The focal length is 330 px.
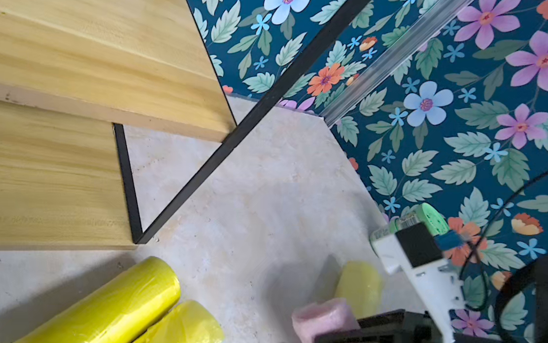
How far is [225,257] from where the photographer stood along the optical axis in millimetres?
409

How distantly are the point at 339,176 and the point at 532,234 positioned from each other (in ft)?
1.074

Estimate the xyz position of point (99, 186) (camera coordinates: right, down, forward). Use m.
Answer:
(-0.187, 0.015, 0.320)

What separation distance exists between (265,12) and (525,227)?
58.9 centimetres

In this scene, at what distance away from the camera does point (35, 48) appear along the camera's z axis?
153 millimetres

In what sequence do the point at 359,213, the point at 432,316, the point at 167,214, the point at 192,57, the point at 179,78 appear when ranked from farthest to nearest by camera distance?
the point at 359,213 > the point at 432,316 > the point at 167,214 > the point at 192,57 > the point at 179,78

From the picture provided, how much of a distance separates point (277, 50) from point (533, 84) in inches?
17.53

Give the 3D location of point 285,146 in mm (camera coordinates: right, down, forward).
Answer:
(14, -46, 681)

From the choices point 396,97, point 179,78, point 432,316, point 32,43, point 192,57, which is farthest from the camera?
point 396,97

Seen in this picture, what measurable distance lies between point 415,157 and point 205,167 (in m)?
0.685

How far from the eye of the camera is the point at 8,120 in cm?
28.5

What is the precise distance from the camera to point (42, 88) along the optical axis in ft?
0.467

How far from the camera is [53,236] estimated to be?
258mm

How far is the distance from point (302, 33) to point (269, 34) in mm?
74

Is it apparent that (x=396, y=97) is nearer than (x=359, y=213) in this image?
No

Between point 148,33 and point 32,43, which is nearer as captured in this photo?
point 32,43

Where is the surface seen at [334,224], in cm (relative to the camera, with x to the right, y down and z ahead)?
(9.8, 8.9, 63.5)

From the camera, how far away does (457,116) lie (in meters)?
0.790

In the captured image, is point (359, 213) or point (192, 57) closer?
point (192, 57)

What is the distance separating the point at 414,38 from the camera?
813 mm

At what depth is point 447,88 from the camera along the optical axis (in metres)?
0.801

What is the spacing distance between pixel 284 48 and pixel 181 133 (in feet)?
1.677

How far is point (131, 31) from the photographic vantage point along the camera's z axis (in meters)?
0.221
